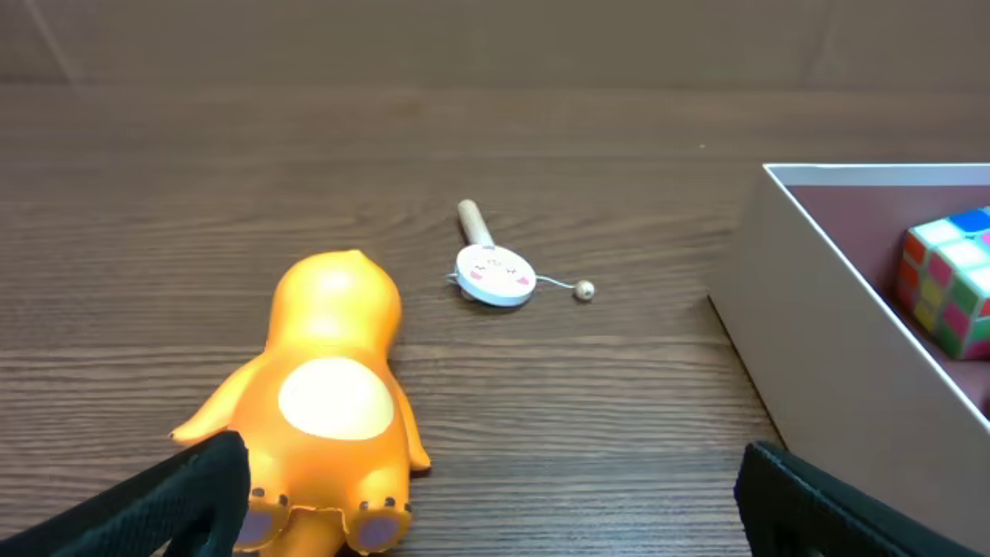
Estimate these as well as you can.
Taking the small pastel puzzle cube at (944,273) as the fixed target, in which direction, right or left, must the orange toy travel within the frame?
Right.
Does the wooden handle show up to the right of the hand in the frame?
No.
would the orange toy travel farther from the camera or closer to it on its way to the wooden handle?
Farther.
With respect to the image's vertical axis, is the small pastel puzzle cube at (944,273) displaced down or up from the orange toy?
Up.
